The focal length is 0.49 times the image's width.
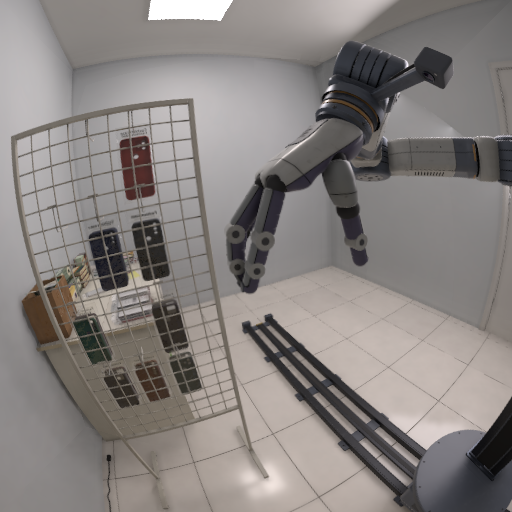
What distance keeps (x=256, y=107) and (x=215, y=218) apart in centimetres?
125.5

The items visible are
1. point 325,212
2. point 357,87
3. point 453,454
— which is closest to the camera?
point 357,87

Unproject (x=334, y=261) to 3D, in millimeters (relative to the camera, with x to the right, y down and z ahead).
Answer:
(1016, 71, 3156)

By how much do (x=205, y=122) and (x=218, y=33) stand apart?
89.5 cm

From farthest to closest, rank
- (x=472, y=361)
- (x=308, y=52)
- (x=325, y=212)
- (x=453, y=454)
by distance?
(x=325, y=212)
(x=308, y=52)
(x=472, y=361)
(x=453, y=454)

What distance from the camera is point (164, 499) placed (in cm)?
67.2

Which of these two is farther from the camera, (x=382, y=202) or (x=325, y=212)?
(x=325, y=212)

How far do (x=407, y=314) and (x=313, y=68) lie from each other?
9.643ft

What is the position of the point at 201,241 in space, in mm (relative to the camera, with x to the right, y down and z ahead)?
(-537, -143, 2441)

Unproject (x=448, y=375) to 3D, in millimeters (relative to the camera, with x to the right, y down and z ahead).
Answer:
(1222, 758, 1145)

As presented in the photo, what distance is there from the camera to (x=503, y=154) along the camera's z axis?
0.29m

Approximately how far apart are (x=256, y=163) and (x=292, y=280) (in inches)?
54.37

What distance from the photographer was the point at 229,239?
20.7cm

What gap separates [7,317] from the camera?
0.58m

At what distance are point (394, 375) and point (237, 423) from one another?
99.1cm

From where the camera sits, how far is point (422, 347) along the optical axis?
1.46m

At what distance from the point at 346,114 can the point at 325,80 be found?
3.03 metres

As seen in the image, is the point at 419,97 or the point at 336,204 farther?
the point at 419,97

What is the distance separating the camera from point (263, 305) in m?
2.42

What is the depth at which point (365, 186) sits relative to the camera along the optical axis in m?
2.39

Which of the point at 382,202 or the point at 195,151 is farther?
the point at 382,202

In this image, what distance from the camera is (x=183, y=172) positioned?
2.21 metres

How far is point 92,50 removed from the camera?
1.31 meters
